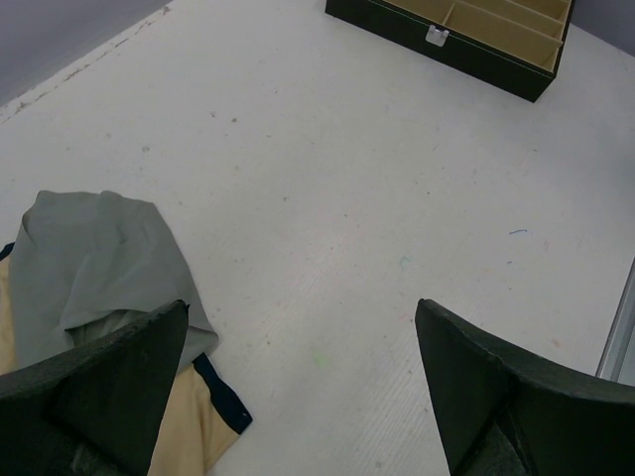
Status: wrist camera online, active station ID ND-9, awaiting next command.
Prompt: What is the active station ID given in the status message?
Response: ND-9

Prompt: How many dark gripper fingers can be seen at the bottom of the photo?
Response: Two

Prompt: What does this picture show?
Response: A white tabletop with folded grey and tan cloth on the left, part of an open black box with a tan, divided interior at the top, and two dark gripper fingers at the bottom.

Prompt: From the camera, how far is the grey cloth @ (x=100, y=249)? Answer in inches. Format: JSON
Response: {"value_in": 14.4}

